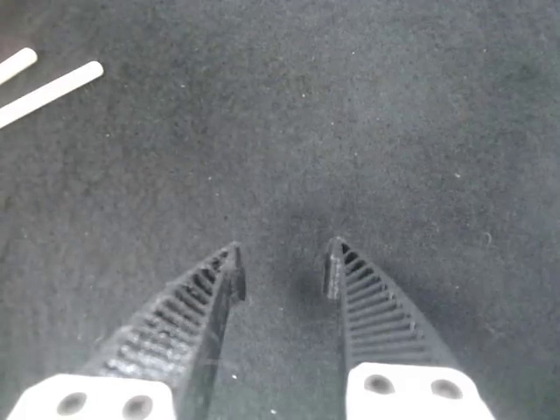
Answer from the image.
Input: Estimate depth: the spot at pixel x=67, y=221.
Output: The depth is 0.152 m.
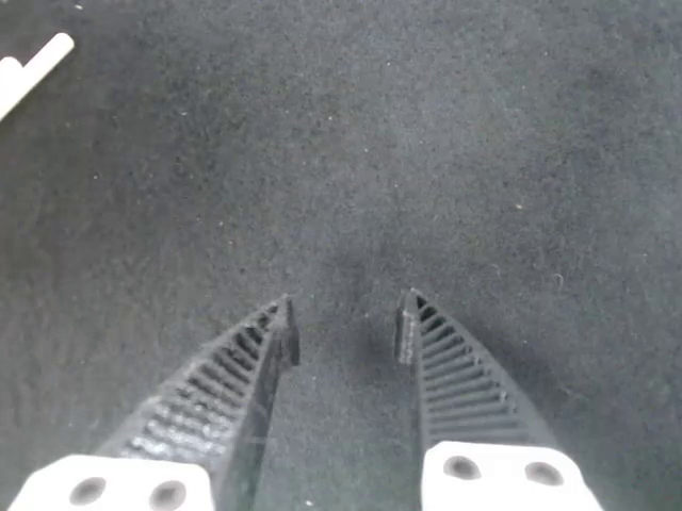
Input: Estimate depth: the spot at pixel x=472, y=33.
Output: The depth is 0.152 m.
